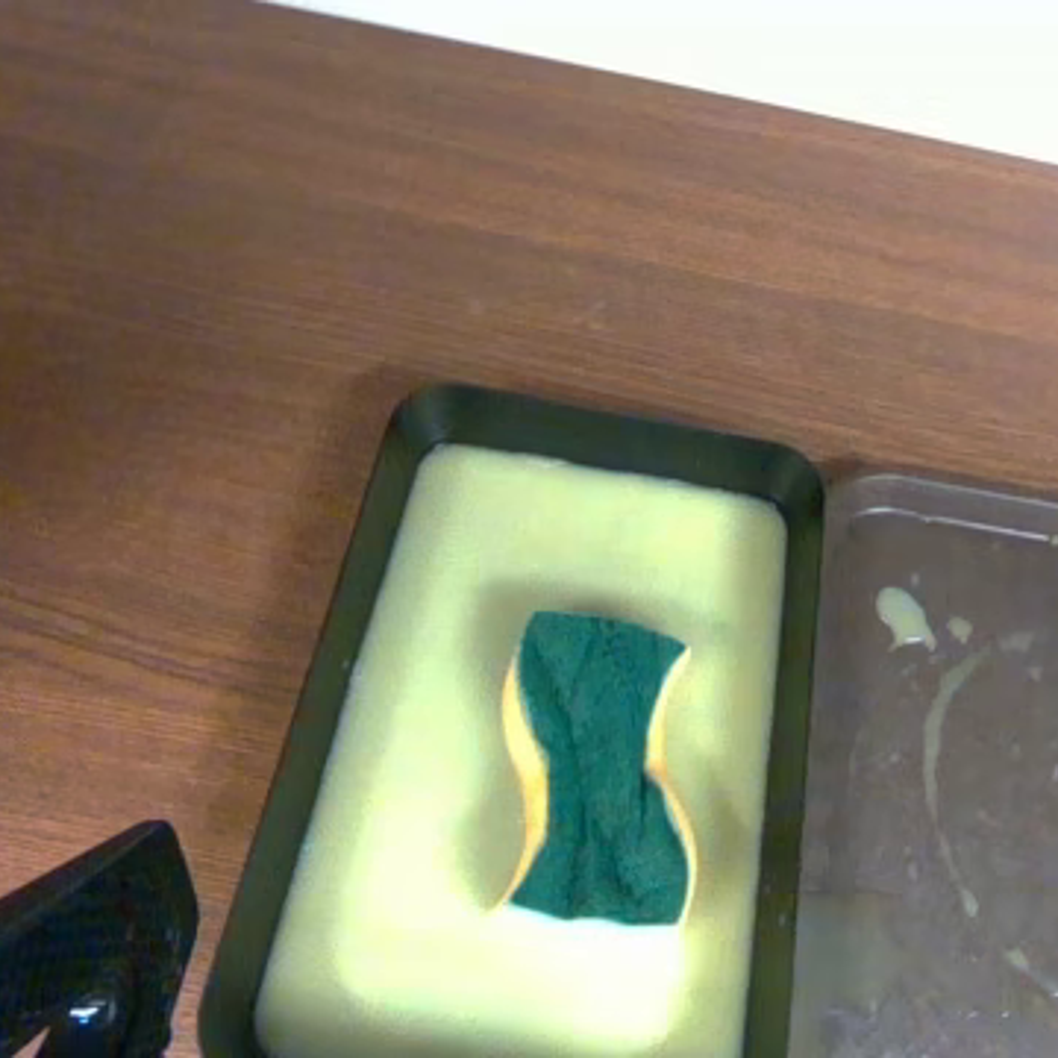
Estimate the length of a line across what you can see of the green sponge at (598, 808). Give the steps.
Actual span ≈ 11.1 cm
Edge pixels: (592, 616), (602, 919)
Span in pixels = √((602 − 592)² + (919 − 616)²) = 303 px
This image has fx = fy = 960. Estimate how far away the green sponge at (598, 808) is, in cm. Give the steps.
Depth = focal length × actual span ÷ span in pixels = 960 × 11.1 ÷ 303 = 35.2 cm
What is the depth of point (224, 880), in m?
0.350
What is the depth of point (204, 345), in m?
0.462
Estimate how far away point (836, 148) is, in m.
0.585
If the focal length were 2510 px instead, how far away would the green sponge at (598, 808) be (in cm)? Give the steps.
Depth = focal length × actual span ÷ span in pixels = 2510 × 11.1 ÷ 303 = 92.0 cm
